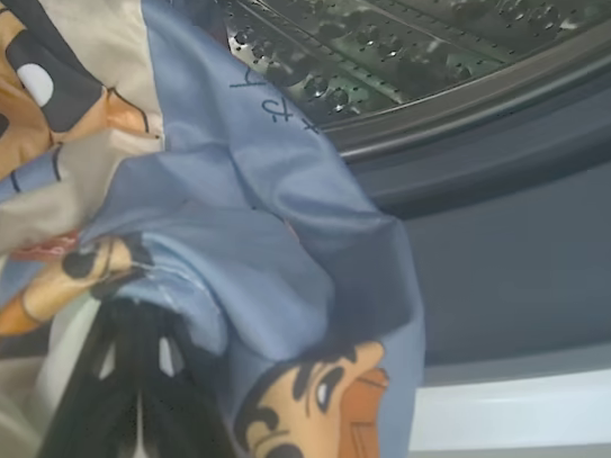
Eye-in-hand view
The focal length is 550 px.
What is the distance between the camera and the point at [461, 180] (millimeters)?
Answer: 184 mm.
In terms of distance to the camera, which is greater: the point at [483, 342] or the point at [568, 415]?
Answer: The more distant is the point at [568, 415].
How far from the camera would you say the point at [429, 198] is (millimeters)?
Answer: 189 mm from the camera.
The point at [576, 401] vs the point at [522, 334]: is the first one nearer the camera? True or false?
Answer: false
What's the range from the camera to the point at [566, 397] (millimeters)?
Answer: Estimated at 232 mm.
